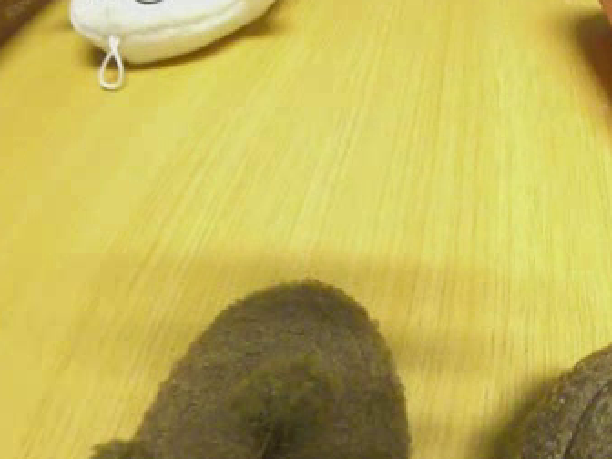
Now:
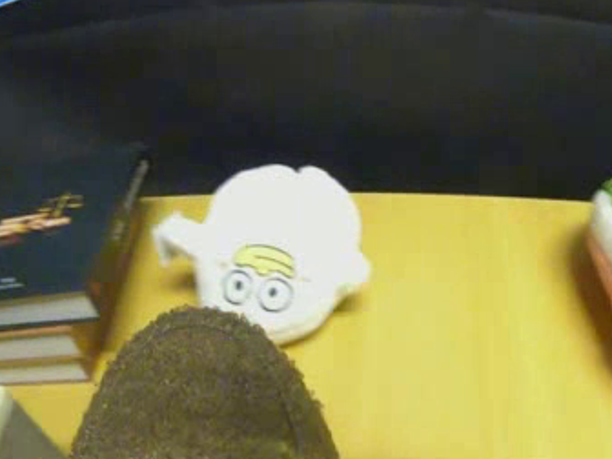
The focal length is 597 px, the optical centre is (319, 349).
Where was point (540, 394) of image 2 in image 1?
[517, 143]
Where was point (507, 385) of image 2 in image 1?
[468, 127]
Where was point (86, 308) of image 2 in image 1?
out of view
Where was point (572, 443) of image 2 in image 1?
[563, 206]
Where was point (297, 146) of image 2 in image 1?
out of view
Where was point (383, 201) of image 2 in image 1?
out of view
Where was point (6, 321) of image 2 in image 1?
out of view
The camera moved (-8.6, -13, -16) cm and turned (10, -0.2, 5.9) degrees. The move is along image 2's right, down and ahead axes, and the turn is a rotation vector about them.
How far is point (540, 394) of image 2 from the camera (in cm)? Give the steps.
Match in image 1: (517, 143)
Lens distortion: too large to triangulate
Depth: about 47.5 cm
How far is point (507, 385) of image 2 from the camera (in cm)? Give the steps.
Match in image 1: (468, 127)
Lens distortion: too large to triangulate
Depth: about 48.7 cm
